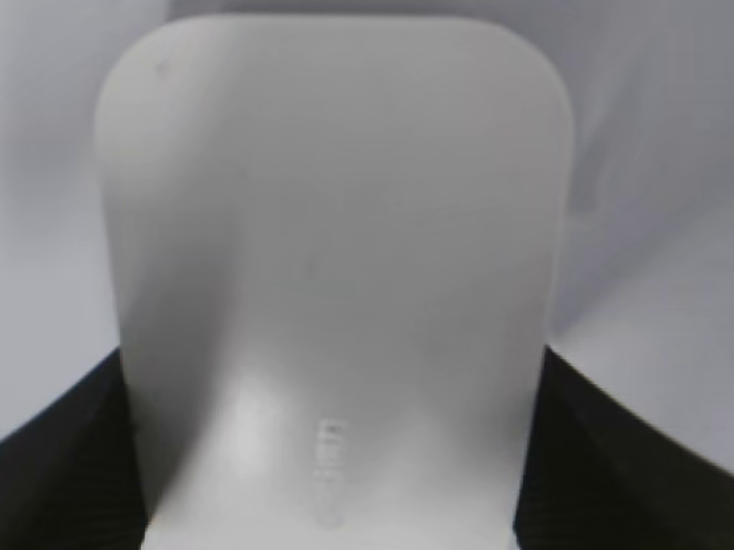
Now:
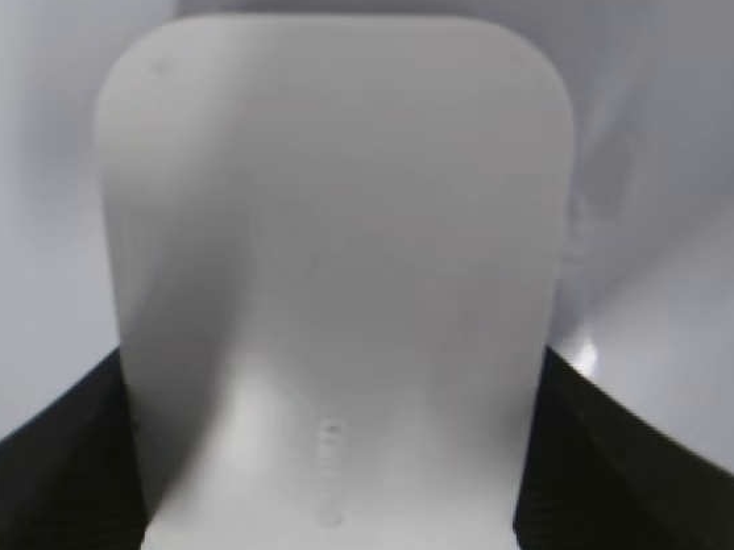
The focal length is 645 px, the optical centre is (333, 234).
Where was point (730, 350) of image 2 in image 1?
[604, 356]
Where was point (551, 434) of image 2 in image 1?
on the gripper
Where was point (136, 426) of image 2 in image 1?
on the gripper
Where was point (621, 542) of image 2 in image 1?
on the gripper
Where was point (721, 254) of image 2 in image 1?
[586, 263]
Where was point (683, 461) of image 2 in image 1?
on the gripper
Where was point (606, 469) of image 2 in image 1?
on the gripper
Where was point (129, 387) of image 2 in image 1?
on the gripper
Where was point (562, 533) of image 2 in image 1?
on the gripper
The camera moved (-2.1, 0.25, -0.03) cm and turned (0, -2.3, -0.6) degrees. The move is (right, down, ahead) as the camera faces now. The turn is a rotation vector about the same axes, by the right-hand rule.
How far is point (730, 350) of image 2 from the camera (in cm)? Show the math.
Same point in image 1: (604, 356)
Lens distortion: small
Corrected for the turn = (604, 356) rotated by (0, 2.3, 0.6) degrees = (634, 361)
Shift in x = 634 - 730 = -96 px
Pixels from centre = 634 - 333 = 301 px
Depth = (focal length · move right - pixels from centre · move ahead) / shift = (645 · (-2.1) - 301 · (-0.03)) / (-96) = (-1354.5 - (-9.03)) / (-96) = -1345.47 / (-96) = 14.0 cm
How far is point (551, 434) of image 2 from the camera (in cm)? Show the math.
Same point in image 1: it moves with the camera, so can't triangulate
Depth ≈ 8.9 cm
